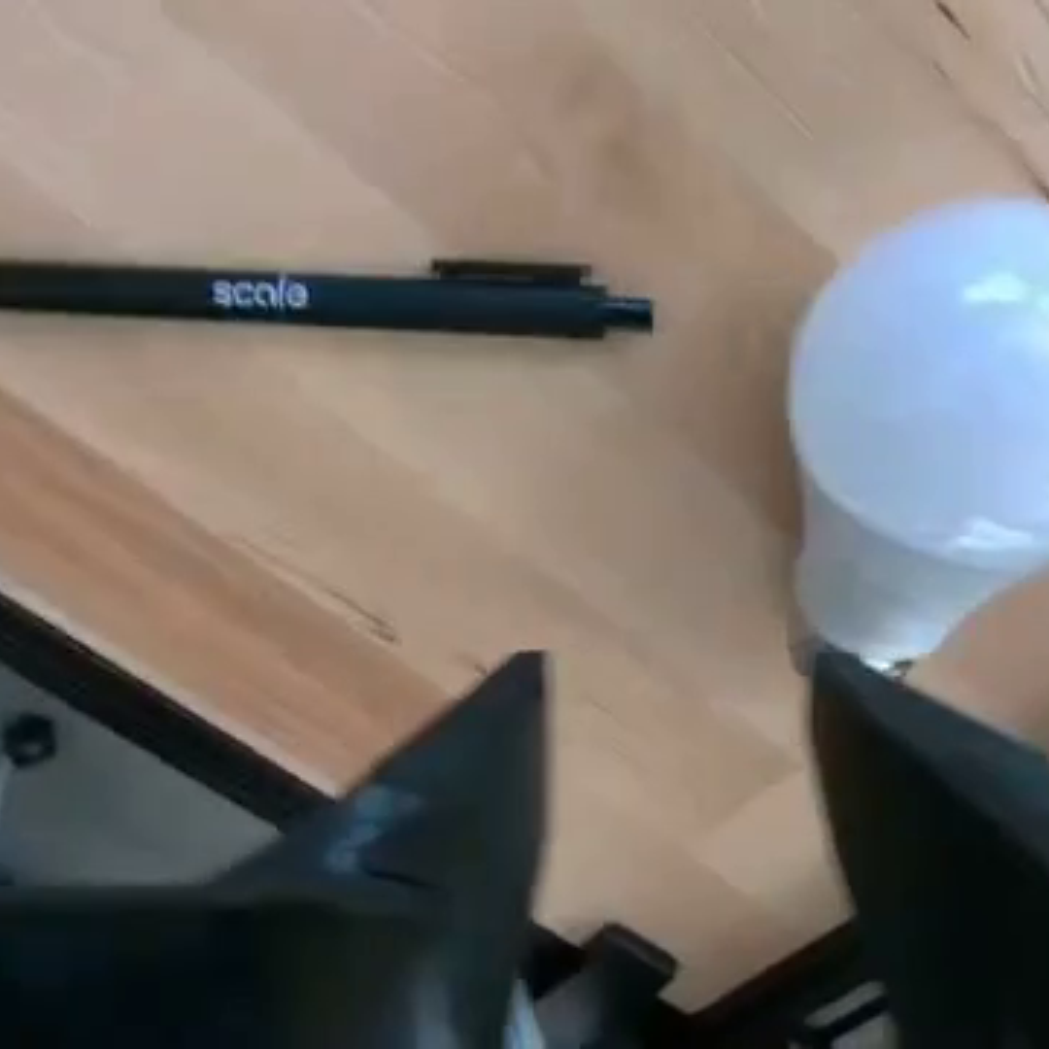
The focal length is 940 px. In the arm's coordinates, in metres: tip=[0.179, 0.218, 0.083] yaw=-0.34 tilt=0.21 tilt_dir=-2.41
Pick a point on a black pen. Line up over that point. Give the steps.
Black pen: pixel (479, 295)
Going straight down, the gripper lands at: (700, 376)
Offset right in the image ≈ -0.042 m
Offset up in the image ≈ 0.017 m
Image right, in the arm's axes = (cos(yaw), sin(yaw)) = (cos(-0.34), sin(-0.34)) = (0.943, -0.333)
Image up, in the arm's axes = (-sin(yaw), cos(yaw)) = (0.333, 0.943)
Move = offset right × image right + offset up × image up = -0.042 × (0.943, -0.333) + 0.017 × (0.333, 0.943) = (-0.034, 0.030) m
Goal = tip + move = (0.179, 0.218) + (-0.034, 0.030) = (0.145, 0.248) m
Distance to move = √((-0.034)² + 0.030²) = 0.045 m
Lined up before moving (within 0.02 m)? 0.045 ≥ 0.02, so no
